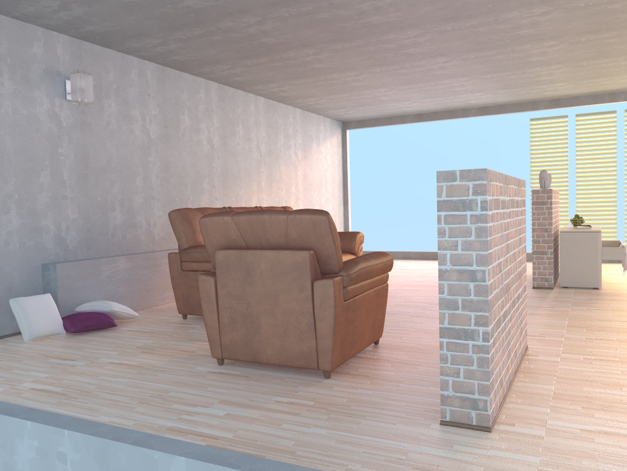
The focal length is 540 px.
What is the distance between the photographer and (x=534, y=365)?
3.06 m

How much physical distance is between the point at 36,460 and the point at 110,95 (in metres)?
3.82

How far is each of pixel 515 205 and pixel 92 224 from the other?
145 inches

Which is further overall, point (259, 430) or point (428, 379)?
point (428, 379)

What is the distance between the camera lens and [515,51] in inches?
219

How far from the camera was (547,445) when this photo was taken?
2.05 m

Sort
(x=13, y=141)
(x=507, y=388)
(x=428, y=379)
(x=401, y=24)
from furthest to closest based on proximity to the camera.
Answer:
(x=401, y=24) → (x=13, y=141) → (x=428, y=379) → (x=507, y=388)

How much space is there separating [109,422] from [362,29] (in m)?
3.77

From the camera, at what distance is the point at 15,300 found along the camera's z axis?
407 cm

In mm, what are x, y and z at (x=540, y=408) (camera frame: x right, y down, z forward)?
(1014, 771, 2428)

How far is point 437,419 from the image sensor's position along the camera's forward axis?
2331mm

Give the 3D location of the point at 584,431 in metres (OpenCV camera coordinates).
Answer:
(1.08, 0.78, 2.17)

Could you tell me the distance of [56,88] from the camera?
180 inches

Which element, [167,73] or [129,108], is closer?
[129,108]

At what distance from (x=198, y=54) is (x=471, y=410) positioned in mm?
4398

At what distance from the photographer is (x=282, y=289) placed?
2942mm

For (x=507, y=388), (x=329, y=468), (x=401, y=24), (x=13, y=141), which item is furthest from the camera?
(x=401, y=24)

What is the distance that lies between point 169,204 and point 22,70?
76.6 inches

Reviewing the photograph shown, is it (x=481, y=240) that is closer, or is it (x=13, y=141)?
(x=481, y=240)

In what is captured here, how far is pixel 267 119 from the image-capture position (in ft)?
24.8

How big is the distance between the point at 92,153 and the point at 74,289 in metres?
1.25

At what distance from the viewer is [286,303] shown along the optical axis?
2943 mm

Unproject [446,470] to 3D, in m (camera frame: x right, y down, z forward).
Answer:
(0.46, 0.81, 1.89)
